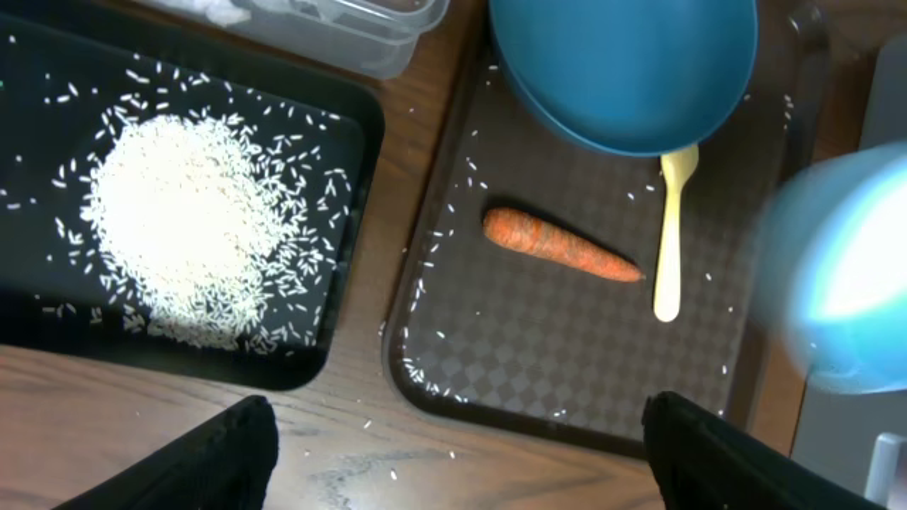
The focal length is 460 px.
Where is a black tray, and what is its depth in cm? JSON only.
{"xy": [305, 135], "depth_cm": 30.4}
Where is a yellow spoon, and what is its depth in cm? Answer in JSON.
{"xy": [672, 227], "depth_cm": 36.0}
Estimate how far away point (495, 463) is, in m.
0.331
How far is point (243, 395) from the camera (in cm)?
29.4
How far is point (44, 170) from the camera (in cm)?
27.1
